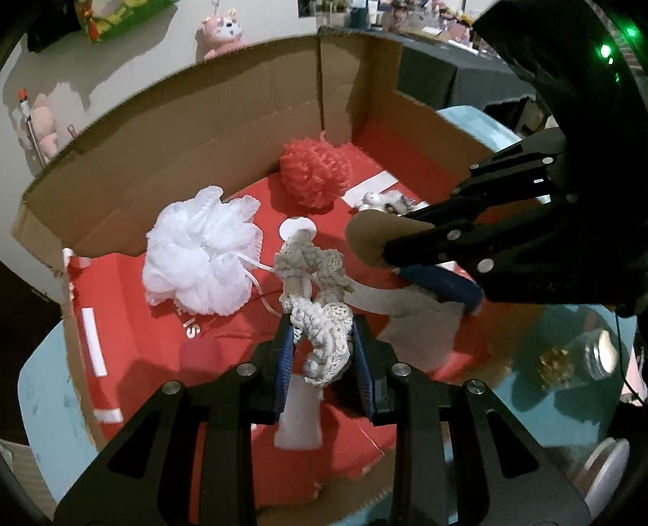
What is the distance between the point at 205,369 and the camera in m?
0.13

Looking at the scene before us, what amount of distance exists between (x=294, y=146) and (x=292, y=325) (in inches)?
6.32

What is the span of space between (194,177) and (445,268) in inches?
8.85

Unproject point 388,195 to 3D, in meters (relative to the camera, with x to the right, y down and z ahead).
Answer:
(0.062, -0.058, 0.221)

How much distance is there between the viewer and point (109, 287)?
0.16 meters

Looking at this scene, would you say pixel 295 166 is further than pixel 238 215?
Yes

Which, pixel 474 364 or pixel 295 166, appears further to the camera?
pixel 295 166

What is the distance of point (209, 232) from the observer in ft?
0.49

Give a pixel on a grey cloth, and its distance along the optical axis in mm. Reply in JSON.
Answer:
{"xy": [420, 327], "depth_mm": 159}

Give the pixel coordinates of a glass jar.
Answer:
[583, 356]

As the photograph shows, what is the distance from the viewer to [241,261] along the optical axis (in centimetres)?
16.1

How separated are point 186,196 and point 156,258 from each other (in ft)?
0.30

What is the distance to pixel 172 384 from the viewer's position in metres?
0.06

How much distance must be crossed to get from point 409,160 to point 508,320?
7.29 inches

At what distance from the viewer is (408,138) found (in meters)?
0.23

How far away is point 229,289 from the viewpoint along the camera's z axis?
0.506 feet

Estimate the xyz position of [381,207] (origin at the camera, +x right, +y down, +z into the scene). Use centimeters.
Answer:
(5.3, -4.5, 21.3)

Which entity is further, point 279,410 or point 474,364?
point 474,364

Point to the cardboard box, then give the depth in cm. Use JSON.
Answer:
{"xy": [203, 121], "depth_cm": 16.0}

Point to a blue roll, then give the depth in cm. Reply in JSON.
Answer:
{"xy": [441, 283], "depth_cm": 17.0}

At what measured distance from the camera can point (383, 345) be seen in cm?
9.4
